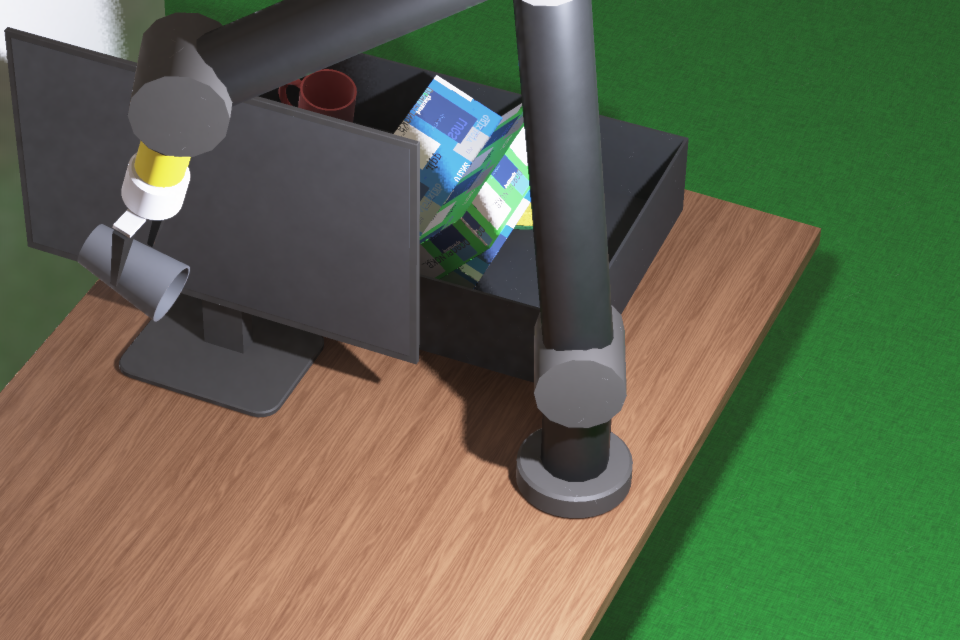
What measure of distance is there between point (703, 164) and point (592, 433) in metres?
1.838

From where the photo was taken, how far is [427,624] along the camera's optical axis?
3295 millimetres

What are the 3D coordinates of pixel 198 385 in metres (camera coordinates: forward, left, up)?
(3.579, 0.347, -0.081)

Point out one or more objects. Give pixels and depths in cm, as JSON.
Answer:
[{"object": "monitor", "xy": [244, 227], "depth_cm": 347.4}]

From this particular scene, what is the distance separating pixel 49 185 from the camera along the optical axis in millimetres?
3568

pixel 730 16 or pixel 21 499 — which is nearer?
pixel 21 499

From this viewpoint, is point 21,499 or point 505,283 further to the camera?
point 505,283

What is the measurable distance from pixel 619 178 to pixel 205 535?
2.715ft

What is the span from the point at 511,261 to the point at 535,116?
0.709 m

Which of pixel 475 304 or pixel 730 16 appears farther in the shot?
pixel 730 16

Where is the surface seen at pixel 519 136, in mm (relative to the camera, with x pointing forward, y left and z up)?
(3694, -50, 233)

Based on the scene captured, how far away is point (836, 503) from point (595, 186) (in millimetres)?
1478

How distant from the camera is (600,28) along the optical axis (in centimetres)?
546.4

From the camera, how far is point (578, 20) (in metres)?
3.006

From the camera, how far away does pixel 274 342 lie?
3.643 meters

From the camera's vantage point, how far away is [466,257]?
3.602 m

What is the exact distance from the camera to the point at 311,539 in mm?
3395

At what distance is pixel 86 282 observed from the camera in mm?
4149
